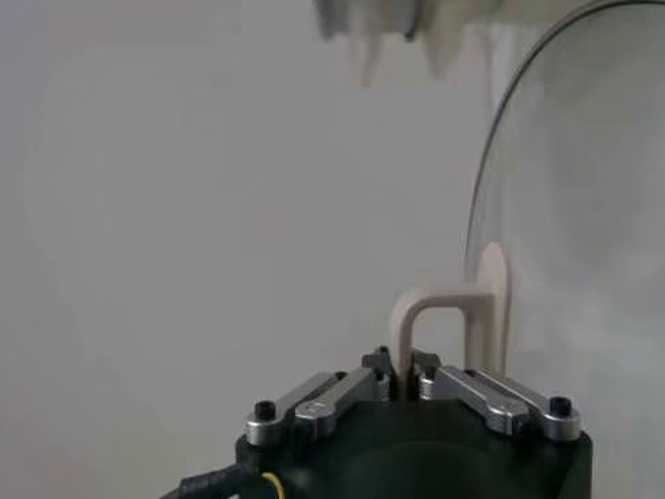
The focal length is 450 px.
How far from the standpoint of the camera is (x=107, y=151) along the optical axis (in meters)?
0.64

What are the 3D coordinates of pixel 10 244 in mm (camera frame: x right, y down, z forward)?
(-435, -6, 644)

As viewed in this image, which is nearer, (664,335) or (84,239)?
(664,335)

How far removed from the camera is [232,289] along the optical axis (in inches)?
25.13

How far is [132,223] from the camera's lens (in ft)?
2.10

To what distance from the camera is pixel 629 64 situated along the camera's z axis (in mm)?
290

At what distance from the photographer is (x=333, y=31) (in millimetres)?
335

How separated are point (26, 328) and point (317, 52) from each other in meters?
0.55

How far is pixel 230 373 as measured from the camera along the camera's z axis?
25.28 inches

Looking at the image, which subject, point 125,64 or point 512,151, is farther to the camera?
point 125,64

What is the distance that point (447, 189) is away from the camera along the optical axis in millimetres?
622

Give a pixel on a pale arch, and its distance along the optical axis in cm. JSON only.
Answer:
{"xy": [448, 322], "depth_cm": 63.2}

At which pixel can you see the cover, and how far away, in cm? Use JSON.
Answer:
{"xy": [642, 244], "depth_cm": 28.5}

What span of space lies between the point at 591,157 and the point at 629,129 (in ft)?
0.18

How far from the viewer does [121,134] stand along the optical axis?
63.8cm

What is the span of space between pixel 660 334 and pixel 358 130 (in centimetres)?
45.4

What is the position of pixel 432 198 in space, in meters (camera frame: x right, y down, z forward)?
(0.143, -0.072, 0.623)

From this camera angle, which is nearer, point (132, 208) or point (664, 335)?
point (664, 335)

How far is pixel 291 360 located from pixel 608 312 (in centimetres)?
42.8
